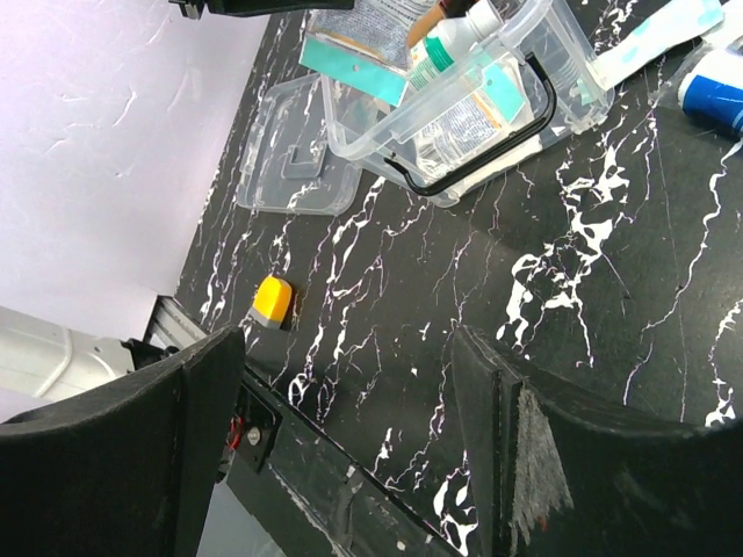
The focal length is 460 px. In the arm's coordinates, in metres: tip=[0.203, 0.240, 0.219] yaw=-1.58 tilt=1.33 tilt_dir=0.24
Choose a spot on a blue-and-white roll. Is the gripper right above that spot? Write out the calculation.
Blue-and-white roll: at (711, 92)
Spot straight below the gripper: (582, 386)
Gap right in the image ≈ 0.104 m
Gap up in the image ≈ 0.146 m
Image right, in the arm's axes = (cos(yaw), sin(yaw)) = (cos(-1.58), sin(-1.58)) = (-0.009, -1.000)
Image up, in the arm's axes = (-sin(yaw), cos(yaw)) = (1.000, -0.009)
Move = gap right · image right + gap up · image up = 0.104 · (-0.009, -1.000) + 0.146 · (1.000, -0.009) = (0.145, -0.105) m
Target = tip + move = (0.203, 0.240) + (0.145, -0.105) = (0.348, 0.135) m
Distance to move = √(0.145² + (-0.105)²) = 0.179 m
Lined up (within 0.02 m)? 0.179 ≥ 0.02, so no
